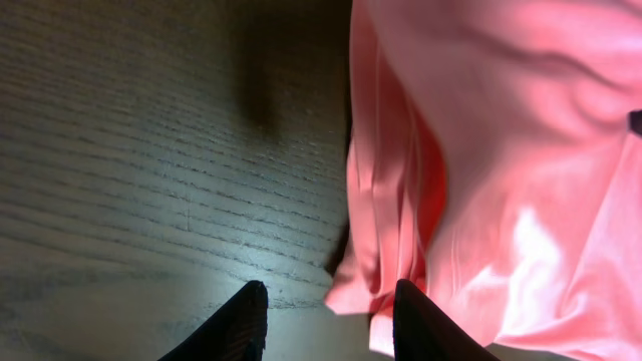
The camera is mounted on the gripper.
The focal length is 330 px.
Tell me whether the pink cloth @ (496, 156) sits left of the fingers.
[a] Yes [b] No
[b]
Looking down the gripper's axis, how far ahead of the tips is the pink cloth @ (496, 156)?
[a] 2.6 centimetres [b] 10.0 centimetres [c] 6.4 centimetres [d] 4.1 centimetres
[c]
